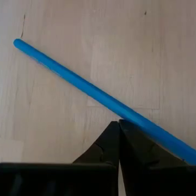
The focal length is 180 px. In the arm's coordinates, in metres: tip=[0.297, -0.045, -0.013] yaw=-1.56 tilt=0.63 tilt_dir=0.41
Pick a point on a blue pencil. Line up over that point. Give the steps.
Blue pencil: at (83, 86)
Going straight down, the gripper lands at: (116, 130)
Gap right in the picture ≈ -0.019 m
Gap up in the picture ≈ 0.027 m
Picture right, in the arm's axes = (cos(yaw), sin(yaw)) = (cos(-1.56), sin(-1.56)) = (0.011, -1.000)
Picture up, in the arm's axes = (-sin(yaw), cos(yaw)) = (1.000, 0.011)
Move = gap right * picture right + gap up * picture up = -0.019 * (0.011, -1.000) + 0.027 * (1.000, 0.011) = (0.027, 0.019) m
New position = tip + move = (0.297, -0.045) + (0.027, 0.019) = (0.324, -0.026) m
Distance to move = sqrt(0.027^2 + 0.019^2) = 0.033 m
Lined up before the move (within 0.02 m)? 0.033 >= 0.02, so no
